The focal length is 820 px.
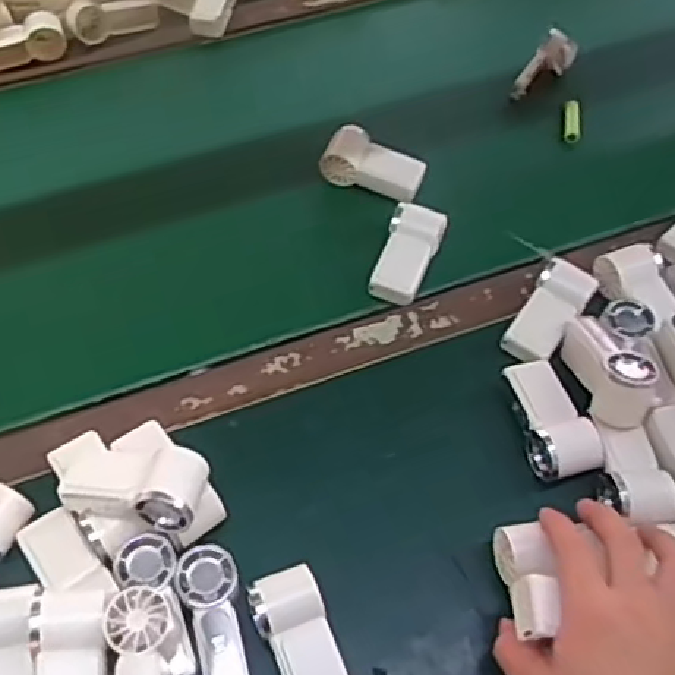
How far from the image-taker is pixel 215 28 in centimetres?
82.3

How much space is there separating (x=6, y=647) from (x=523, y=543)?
0.336 metres

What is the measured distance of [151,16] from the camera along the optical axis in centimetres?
83.5

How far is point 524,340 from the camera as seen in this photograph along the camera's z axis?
25.09 inches

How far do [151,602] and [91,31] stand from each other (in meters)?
0.614

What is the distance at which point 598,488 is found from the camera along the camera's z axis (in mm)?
586

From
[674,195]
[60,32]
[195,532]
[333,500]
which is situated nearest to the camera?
[195,532]

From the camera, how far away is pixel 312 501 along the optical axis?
59.7cm

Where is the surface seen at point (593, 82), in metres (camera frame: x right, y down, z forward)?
(0.340, -0.338, 1.096)

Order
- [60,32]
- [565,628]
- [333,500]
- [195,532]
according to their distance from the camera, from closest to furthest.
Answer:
[565,628] < [195,532] < [333,500] < [60,32]

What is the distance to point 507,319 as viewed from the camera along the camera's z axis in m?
0.664

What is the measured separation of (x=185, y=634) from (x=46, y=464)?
15.9 centimetres

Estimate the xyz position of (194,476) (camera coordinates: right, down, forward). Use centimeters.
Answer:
(-9.3, 9.0, 53.0)

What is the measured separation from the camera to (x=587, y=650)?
0.471 m

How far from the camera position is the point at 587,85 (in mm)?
1107

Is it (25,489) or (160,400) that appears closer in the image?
(25,489)

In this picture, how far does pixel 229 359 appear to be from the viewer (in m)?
0.658

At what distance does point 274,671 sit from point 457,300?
323mm

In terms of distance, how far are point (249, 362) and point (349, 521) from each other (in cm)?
15.0

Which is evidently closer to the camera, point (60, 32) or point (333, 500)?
point (333, 500)

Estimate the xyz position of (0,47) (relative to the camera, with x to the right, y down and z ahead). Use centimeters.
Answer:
(-33.2, -28.6, 79.5)

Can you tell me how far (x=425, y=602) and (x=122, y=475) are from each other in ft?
0.733
